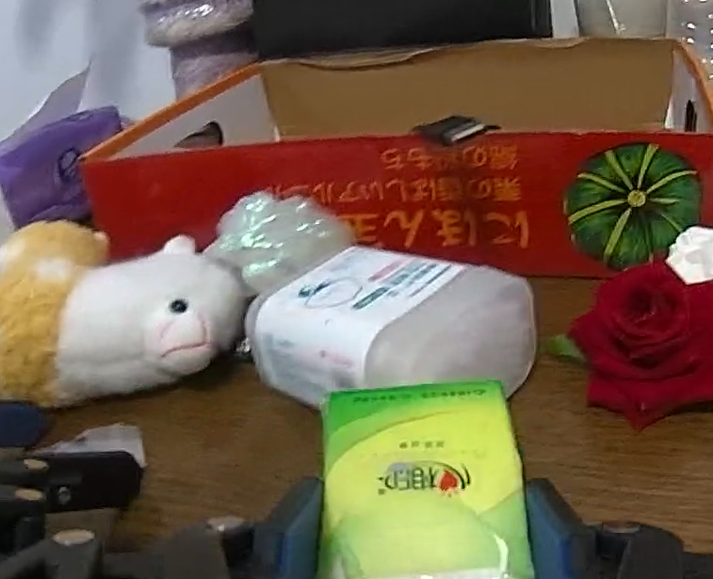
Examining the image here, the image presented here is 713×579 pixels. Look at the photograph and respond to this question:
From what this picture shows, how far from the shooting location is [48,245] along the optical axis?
29.3cm

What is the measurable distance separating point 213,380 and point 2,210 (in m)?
0.255

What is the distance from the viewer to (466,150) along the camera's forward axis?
11.22 inches

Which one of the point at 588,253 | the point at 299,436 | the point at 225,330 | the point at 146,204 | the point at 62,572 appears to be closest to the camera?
the point at 62,572

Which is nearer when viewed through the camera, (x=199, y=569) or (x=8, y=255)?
(x=199, y=569)

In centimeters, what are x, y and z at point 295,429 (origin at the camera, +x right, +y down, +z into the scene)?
(-2.2, 4.9, 24.4)

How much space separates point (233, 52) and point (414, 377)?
54.2 centimetres

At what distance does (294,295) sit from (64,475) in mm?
101

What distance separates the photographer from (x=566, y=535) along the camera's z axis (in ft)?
0.336

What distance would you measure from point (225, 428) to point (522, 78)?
1.132 feet

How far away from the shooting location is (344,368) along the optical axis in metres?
0.212

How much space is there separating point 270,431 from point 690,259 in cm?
17.1

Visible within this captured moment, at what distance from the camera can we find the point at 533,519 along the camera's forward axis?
0.121 metres

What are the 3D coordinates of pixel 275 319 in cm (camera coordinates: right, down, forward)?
(-2.8, 1.0, 23.7)

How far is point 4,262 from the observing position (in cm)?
29.4

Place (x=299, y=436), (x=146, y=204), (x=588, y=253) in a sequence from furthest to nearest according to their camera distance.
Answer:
(x=146, y=204)
(x=588, y=253)
(x=299, y=436)

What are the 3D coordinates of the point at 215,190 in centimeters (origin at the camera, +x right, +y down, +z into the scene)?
(-7.0, -4.9, 33.9)

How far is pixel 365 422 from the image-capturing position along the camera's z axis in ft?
0.512

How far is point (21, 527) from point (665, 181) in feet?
0.843

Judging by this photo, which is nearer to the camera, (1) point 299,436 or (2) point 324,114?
(1) point 299,436

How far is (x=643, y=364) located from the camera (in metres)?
0.210

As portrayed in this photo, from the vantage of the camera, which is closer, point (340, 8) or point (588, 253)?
point (588, 253)

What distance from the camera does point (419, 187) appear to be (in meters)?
0.302
